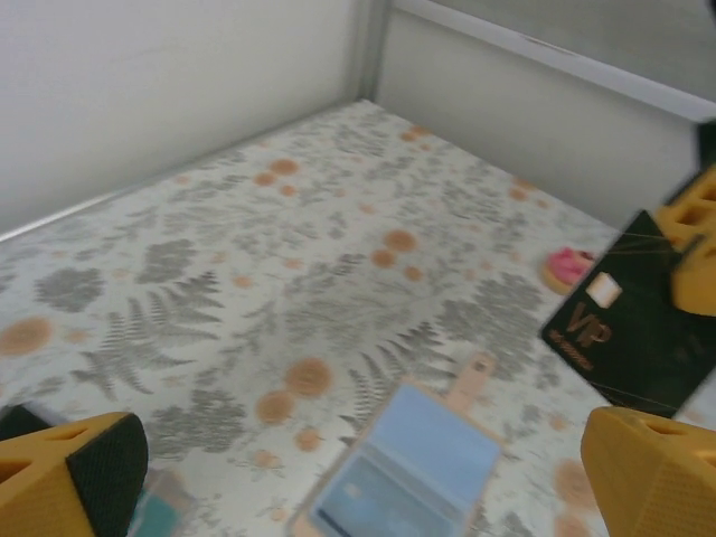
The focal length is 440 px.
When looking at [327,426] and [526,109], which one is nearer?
[327,426]

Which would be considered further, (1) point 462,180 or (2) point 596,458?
(1) point 462,180

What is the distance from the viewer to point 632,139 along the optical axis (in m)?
0.649

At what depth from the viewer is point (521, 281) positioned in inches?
20.26

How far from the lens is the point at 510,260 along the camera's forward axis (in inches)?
21.18

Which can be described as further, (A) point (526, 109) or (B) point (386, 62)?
(B) point (386, 62)

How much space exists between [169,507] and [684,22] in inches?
29.98

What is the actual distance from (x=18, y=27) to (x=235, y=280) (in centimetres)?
32.0

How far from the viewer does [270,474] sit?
33.0 centimetres

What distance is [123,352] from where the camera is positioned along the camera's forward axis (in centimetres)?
38.5

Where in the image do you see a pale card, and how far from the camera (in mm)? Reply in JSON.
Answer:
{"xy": [375, 506], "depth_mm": 316}

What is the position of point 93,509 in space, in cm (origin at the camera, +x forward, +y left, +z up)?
(7.8, 4.6, -4.3)

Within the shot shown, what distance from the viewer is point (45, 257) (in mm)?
447

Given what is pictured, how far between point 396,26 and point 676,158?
51.2 centimetres

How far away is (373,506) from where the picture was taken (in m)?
0.315

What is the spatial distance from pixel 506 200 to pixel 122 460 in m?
0.619

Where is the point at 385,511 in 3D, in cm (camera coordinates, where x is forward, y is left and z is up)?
(31.4, -2.3, -17.4)

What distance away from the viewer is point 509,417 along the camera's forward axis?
0.389 metres
